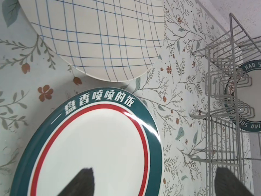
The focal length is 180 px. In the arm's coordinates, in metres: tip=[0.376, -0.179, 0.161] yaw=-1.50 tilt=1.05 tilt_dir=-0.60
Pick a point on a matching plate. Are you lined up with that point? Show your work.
Matching plate: at (89, 160)
Where the gripper would land, going straight down: (52, 152)
Error right in the picture: about 0.044 m
Error up in the picture: about -0.012 m
Picture right, in the arm's axes = (cos(yaw), sin(yaw)) = (cos(-1.50), sin(-1.50)) = (0.071, -0.997)
Picture up, in the arm's axes = (-sin(yaw), cos(yaw)) = (0.997, 0.071)
Move = error right * picture right + error up * picture up = 0.044 * (0.071, -0.997) + (-0.012) * (0.997, 0.071) = (-0.009, -0.045) m
New position = tip + move = (0.376, -0.179) + (-0.009, -0.045) = (0.367, -0.224) m
Distance to move = sqrt((-0.009)^2 + (-0.045)^2) = 0.046 m
Lined up (within 0.02 m)? 0.046 >= 0.02, so no
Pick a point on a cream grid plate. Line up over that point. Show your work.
Cream grid plate: at (84, 4)
Where the gripper would land, going straight down: (52, 152)
Error right in the picture: about 0.014 m
Error up in the picture: about 0.175 m
Picture right, in the arm's axes = (cos(yaw), sin(yaw)) = (cos(-1.50), sin(-1.50)) = (0.071, -0.997)
Picture up, in the arm's axes = (-sin(yaw), cos(yaw)) = (0.997, 0.071)
Move = error right * picture right + error up * picture up = 0.014 * (0.071, -0.997) + 0.175 * (0.997, 0.071) = (0.175, -0.002) m
New position = tip + move = (0.376, -0.179) + (0.175, -0.002) = (0.551, -0.181) m
Distance to move = sqrt(0.175^2 + (-0.002)^2) = 0.175 m
Lined up before the move (within 0.02 m)? 0.175 >= 0.02, so no
